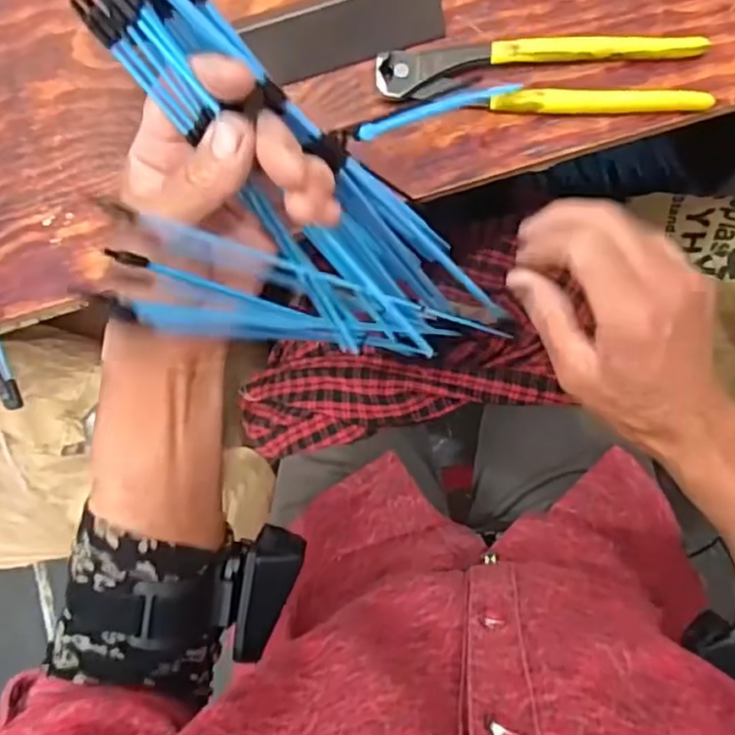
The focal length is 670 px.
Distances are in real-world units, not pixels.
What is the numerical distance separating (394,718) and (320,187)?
0.20 metres

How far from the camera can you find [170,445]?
0.35 m

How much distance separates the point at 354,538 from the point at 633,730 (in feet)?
1.14

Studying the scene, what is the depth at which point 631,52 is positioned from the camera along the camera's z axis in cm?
38.1

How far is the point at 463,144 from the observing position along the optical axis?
1.325ft

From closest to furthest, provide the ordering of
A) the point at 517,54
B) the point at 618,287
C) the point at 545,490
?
the point at 618,287
the point at 517,54
the point at 545,490

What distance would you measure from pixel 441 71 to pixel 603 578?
0.39m

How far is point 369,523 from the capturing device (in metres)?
0.58

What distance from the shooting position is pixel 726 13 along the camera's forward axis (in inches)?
15.14

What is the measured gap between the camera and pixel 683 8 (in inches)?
15.33

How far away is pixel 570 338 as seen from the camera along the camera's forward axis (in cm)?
32.8

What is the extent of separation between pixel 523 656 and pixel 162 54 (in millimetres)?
284

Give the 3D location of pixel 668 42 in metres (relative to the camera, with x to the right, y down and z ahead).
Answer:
(0.187, -0.202, 0.379)

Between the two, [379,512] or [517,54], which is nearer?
[517,54]

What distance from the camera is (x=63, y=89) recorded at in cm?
45.4

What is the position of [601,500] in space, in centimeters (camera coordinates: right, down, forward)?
(19.4, 10.8, 54.2)

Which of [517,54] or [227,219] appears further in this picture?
[517,54]

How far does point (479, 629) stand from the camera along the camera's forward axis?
316 millimetres

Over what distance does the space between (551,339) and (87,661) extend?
0.904ft

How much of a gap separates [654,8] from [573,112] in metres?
0.09

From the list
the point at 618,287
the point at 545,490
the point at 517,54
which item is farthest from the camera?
the point at 545,490

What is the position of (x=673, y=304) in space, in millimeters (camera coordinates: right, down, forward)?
(147, -30, 302)

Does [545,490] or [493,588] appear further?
[545,490]
